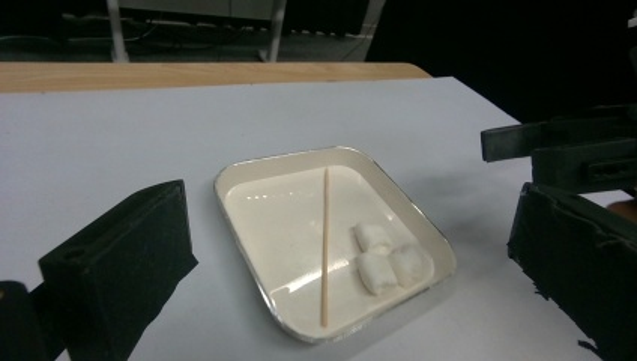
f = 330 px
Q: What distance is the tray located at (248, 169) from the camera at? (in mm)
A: 266 millimeters.
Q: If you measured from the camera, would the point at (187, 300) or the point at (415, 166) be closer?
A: The point at (187, 300).
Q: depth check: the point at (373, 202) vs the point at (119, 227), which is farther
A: The point at (373, 202).
